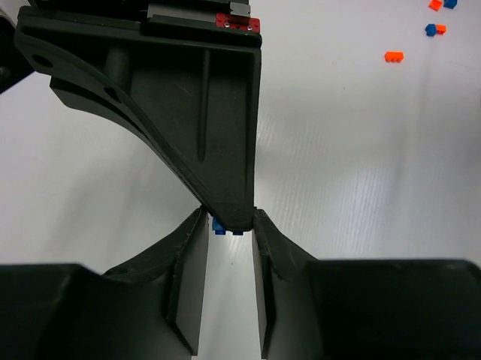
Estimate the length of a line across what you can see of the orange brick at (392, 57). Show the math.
Real span ≈ 2.8 cm
Endpoints: (384, 57), (403, 57)
Span in the image = 403 - 384 = 19 px
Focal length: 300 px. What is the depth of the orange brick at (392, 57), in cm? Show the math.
Distance = focal length · real span / span in the image = 300 · 2.8 / 19 = 44.2 cm
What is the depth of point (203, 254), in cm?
13.2
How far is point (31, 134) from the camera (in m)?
0.34
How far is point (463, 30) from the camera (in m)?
0.45
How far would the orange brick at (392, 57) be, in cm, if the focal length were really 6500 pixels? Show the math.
Distance = focal length · real span / span in the image = 6500 · 2.8 / 19 = 957.9 cm
